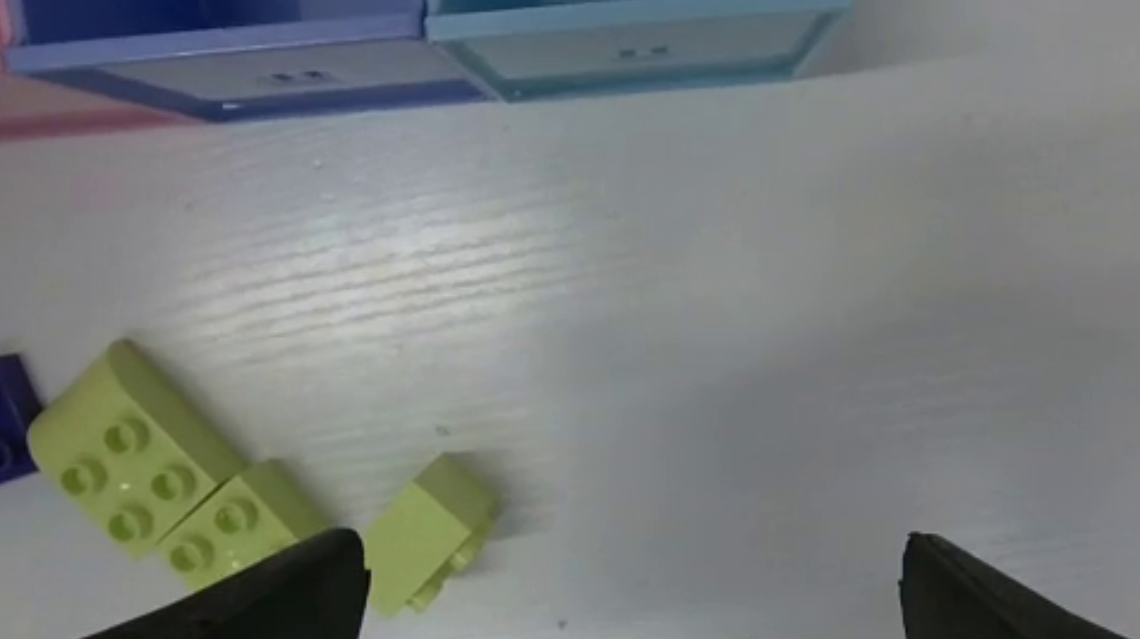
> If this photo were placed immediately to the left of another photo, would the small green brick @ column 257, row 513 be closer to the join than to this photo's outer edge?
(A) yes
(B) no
B
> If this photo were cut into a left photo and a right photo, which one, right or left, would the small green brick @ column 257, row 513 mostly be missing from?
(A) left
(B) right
B
